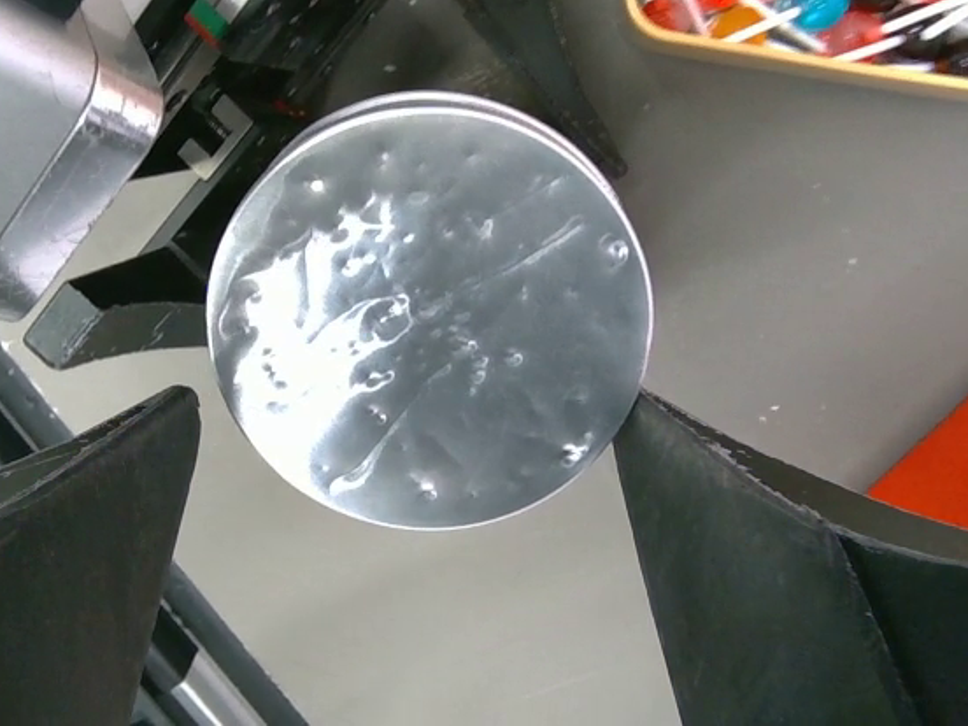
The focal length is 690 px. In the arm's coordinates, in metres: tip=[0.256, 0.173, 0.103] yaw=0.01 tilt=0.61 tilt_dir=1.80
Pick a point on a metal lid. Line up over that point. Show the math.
Metal lid: at (432, 295)
Spot straight below the gripper: (405, 404)
Offset right in the image ≈ 0.007 m
Offset up in the image ≈ 0.028 m
Image right, in the arm's axes = (cos(yaw), sin(yaw)) = (cos(0.01), sin(0.01)) = (1.000, 0.010)
Image up, in the arm's axes = (-sin(yaw), cos(yaw)) = (-0.010, 1.000)
Move = offset right × image right + offset up × image up = 0.007 × (1.000, 0.010) + 0.028 × (-0.010, 1.000) = (0.007, 0.028) m
Goal = tip + move = (0.256, 0.173) + (0.007, 0.028) = (0.263, 0.201) m
Length of the move = √(0.007² + 0.028²) = 0.029 m
Lined up before the move (within 0.02 m)? 0.029 ≥ 0.02, so no
